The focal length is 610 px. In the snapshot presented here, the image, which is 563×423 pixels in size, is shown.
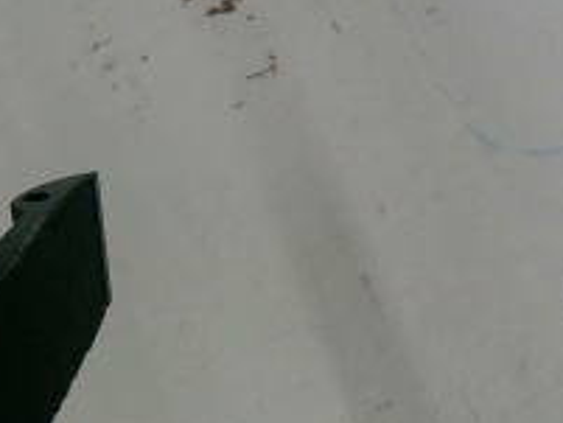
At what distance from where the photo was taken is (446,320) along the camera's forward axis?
0.23 meters

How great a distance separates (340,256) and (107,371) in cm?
9.7

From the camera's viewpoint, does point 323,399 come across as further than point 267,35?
No

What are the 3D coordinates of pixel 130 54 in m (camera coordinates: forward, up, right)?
(0.249, 0.065, -0.063)

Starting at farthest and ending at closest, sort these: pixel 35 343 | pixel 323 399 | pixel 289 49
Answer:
pixel 289 49, pixel 323 399, pixel 35 343

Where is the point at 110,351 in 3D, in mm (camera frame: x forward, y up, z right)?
(233, -52, -64)

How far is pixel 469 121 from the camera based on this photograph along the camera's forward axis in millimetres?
238

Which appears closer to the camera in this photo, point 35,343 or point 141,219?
point 35,343

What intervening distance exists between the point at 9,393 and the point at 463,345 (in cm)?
18.5

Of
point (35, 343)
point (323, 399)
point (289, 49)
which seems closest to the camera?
point (35, 343)

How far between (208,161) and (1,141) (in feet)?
0.28

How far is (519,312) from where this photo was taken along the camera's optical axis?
227 millimetres

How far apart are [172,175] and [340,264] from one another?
7.4 cm

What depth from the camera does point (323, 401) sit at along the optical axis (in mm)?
226

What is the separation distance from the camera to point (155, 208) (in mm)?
240

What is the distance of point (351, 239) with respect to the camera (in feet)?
0.77

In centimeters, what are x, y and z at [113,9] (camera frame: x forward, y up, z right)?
(25.3, 8.6, -7.1)

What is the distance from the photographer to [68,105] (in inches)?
9.76

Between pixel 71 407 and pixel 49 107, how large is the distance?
0.12m

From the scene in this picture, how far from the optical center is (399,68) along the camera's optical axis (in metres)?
0.24

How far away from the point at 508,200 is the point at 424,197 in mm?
32

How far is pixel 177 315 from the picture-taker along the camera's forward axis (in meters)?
0.23
